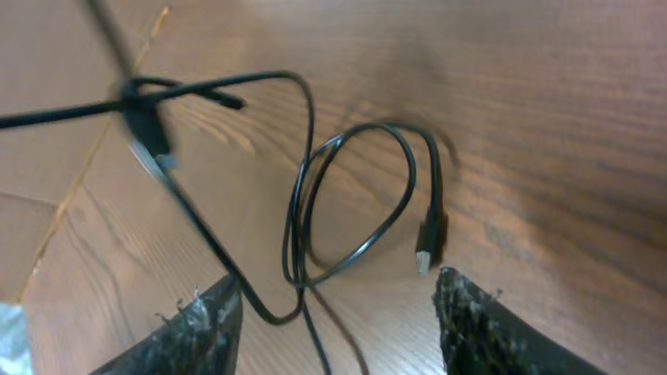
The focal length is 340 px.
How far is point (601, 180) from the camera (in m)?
0.173
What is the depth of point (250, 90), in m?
0.408
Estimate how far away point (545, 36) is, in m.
0.214
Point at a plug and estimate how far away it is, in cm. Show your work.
Position in the image: (431, 239)
Edge pixels: (426, 272), (437, 206)
Span in pixels = sqrt((437 - 426)**2 + (272 - 206)**2) = 67 px
Real span ~ 4.3 cm
Depth = focal length * real span / span in pixels = 340 * 4.3 / 67 = 21.8 cm
